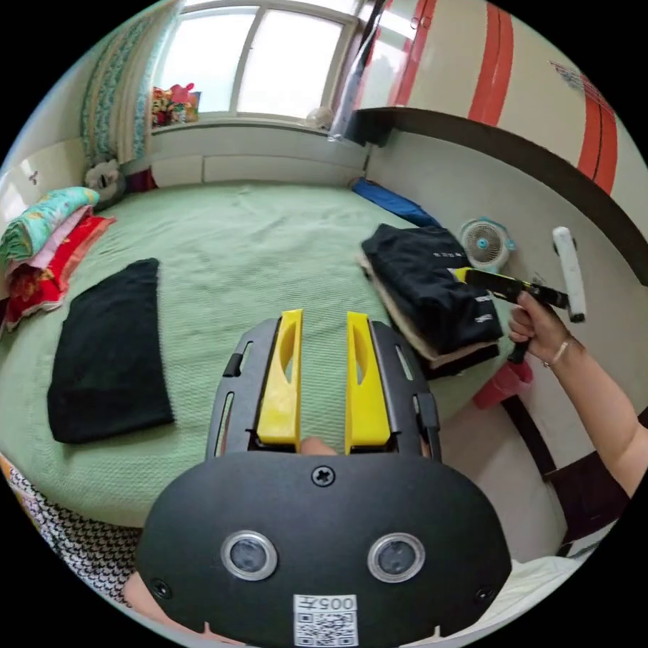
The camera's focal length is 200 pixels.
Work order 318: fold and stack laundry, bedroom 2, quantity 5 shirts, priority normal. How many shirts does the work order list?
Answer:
5 shirts
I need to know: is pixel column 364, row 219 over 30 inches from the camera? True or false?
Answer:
true
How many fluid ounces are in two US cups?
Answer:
16 fluid ounces
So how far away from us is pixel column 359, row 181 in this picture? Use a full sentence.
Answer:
From where the picture was taken, pixel column 359, row 181 is about 61.6 inches away.
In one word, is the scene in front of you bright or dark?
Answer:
Bright
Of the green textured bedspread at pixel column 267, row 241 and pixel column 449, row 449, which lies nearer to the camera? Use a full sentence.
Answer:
For the green textured bedspread at pixel column 267, row 241 versus pixel column 449, row 449, closer to the camera is the green textured bedspread at pixel column 267, row 241.
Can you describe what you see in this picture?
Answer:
A gripper with yellow fingers is held over a bed with a green cover, with folded dark clothes on it, while a hand on the right holds another gripper-like tool near a stack of clothes.
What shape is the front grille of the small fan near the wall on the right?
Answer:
Round
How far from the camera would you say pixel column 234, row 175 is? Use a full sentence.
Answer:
Pixel column 234, row 175 appears at a camera distance of 50.3 inches.
